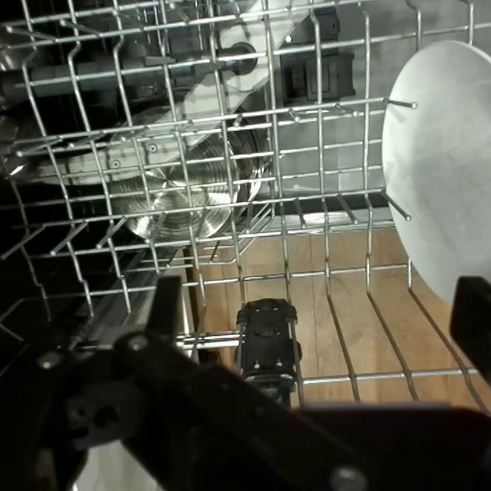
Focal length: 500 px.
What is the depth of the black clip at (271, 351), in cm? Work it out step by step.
Physical size ≈ 5.6 cm
Edges: (236, 351), (301, 352)
Size in pixels = √((301 − 236)² + (352 − 351)²) = 65 px
Distance from the camera = focal length × physical size ÷ size in pixels = 500 × 5.6 ÷ 65 = 43.1 cm
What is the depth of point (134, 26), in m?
0.444
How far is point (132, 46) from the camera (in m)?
0.449
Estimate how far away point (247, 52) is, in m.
0.445
